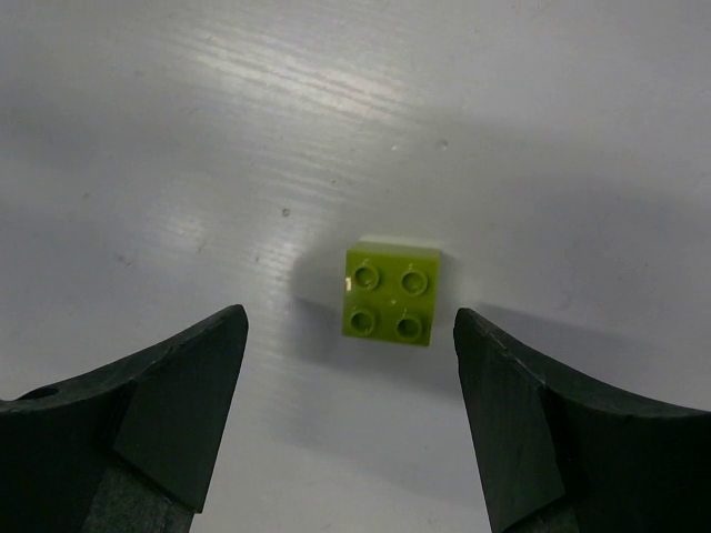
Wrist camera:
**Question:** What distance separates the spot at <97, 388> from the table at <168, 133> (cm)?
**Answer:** My estimate is 11.6cm.

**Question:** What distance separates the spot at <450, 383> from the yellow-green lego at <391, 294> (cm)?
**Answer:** My estimate is 4.7cm.

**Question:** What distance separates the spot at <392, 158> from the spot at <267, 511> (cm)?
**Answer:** My estimate is 16.5cm.

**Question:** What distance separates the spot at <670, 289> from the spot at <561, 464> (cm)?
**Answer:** My estimate is 11.2cm.

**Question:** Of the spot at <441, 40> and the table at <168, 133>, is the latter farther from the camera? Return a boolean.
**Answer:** True

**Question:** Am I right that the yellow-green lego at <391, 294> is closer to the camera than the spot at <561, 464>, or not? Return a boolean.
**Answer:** False

